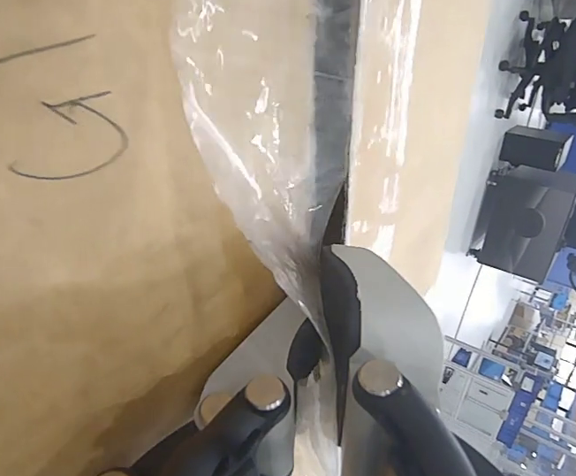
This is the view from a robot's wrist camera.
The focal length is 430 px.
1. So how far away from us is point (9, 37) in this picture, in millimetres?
57 mm
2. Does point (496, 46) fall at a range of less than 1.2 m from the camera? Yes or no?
No
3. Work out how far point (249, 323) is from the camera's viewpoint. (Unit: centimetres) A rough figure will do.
11 cm
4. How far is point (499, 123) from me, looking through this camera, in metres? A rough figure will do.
3.40 m
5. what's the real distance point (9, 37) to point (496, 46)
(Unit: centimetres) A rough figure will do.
323 cm
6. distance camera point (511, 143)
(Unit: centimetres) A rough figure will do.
373 cm
